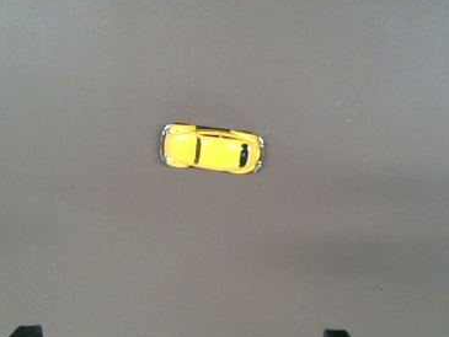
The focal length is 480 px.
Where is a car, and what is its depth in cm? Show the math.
Location: (210, 149)
Endpoints: (161, 144), (263, 154)
Size in the image = sqrt((263 - 161)^2 + (154 - 144)^2) = 102 px
Real size ≈ 11.2 cm
Depth = focal length * real size / size in the image = 480 * 11.2 / 102 = 52.7 cm
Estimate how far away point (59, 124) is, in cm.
53.0
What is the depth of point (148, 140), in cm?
53.7
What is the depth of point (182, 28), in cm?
51.5
